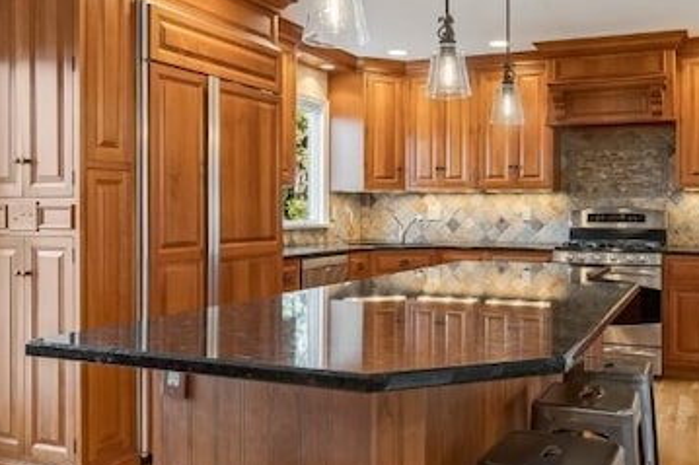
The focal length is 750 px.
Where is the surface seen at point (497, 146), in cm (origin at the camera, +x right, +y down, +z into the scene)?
(119, -69, 587)

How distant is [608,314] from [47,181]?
230 cm

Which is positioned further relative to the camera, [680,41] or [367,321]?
[680,41]

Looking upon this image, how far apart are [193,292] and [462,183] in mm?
2998

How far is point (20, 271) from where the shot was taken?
3259 mm

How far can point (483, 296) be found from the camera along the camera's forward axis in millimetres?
2289

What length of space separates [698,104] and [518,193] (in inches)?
62.4

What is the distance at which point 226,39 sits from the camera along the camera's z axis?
378 cm

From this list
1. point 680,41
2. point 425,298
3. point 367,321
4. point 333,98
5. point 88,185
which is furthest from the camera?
point 333,98

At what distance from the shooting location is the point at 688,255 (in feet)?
16.2

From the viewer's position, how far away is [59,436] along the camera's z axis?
10.4 feet

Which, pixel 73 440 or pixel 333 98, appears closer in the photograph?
pixel 73 440

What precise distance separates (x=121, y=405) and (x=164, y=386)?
1557mm

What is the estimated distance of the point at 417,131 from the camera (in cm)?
620

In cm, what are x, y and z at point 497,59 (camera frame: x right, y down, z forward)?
(118, -138, 583)

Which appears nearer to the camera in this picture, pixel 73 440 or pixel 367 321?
pixel 367 321

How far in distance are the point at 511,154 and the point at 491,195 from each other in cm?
55

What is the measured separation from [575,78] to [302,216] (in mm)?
2396

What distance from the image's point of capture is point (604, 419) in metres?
2.09

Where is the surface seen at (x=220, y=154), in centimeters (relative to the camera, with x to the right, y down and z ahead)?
(-62, -39, 376)

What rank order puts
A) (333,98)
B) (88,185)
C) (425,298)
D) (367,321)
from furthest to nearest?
1. (333,98)
2. (88,185)
3. (425,298)
4. (367,321)

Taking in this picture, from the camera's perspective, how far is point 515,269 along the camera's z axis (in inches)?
127

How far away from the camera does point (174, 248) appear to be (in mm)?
3477
